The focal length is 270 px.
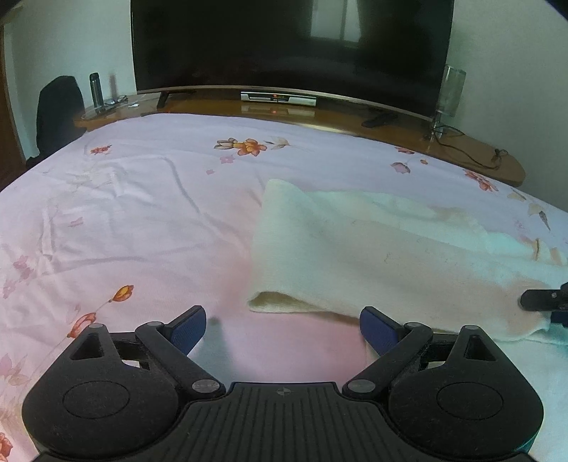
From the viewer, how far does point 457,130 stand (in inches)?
34.24

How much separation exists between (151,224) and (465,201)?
386 mm

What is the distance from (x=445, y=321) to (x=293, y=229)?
0.445 ft

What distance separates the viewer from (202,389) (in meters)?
0.060

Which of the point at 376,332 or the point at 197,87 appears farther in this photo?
the point at 197,87

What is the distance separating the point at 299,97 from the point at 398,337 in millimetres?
906

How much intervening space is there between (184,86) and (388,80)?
76.5cm

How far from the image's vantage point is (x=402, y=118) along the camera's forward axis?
791 mm

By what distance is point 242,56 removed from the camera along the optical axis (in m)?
0.747

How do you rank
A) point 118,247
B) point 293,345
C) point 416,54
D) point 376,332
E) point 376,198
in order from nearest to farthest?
1. point 376,332
2. point 293,345
3. point 118,247
4. point 376,198
5. point 416,54

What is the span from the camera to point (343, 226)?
232mm

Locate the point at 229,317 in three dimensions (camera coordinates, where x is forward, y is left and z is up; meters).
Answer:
(0.165, 0.036, -0.047)

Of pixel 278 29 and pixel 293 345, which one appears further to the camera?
pixel 278 29

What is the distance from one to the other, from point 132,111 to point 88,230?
3.206 ft

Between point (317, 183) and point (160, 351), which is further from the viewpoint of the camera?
point (317, 183)

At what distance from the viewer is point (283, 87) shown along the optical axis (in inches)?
31.46

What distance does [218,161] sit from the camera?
317 millimetres

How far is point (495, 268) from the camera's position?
202mm

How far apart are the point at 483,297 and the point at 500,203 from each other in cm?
24.8

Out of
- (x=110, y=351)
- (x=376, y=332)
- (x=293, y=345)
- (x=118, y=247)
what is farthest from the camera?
(x=118, y=247)

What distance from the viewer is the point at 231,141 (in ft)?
1.193

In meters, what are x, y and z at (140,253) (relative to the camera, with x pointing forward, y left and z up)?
(0.198, 0.120, -0.007)

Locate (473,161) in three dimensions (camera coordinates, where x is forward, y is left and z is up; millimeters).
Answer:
(656, -600, 268)
